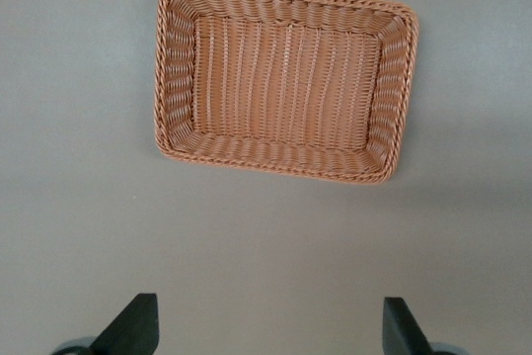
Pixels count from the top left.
Q1. Determine whether the brown basket at (168,69) is positioned to the right of the gripper in the frame.
A1. no

